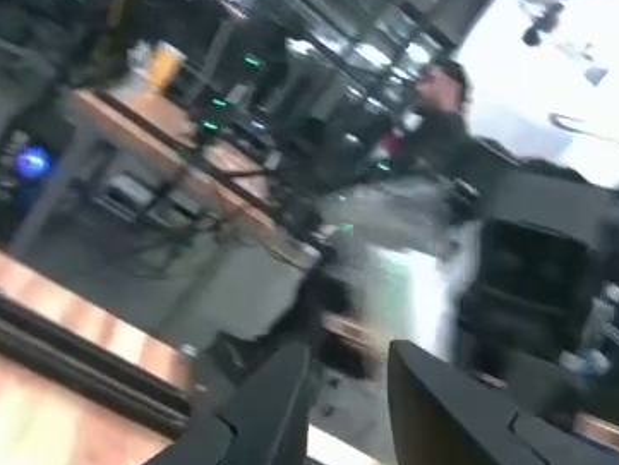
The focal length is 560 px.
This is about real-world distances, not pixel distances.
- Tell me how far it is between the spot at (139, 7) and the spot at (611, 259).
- About 429.1 centimetres.
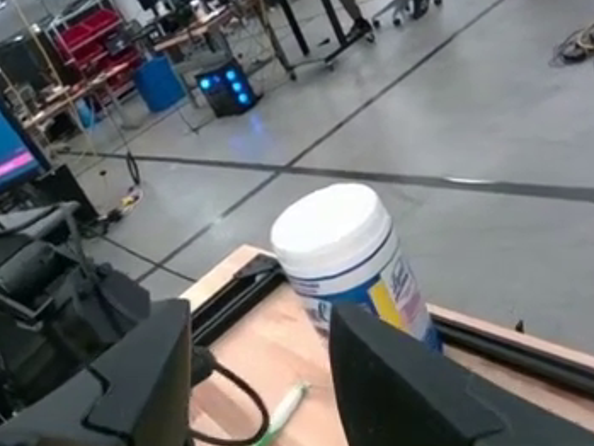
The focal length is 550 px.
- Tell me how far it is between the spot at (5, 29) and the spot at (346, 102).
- About 357.0 centimetres.
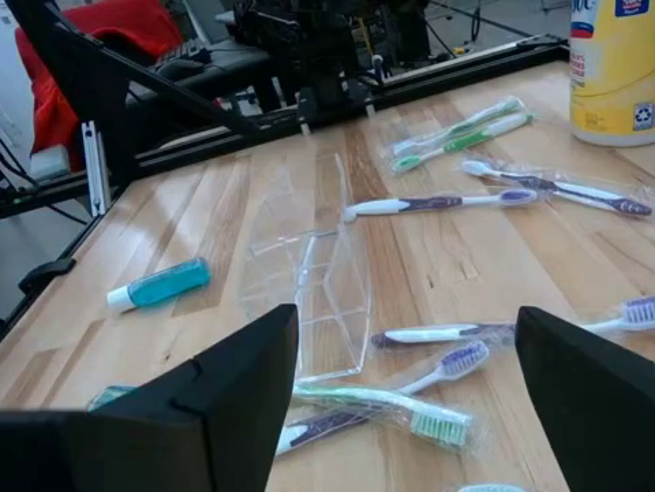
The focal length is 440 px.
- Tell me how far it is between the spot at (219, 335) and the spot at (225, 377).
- About 30.4 centimetres.
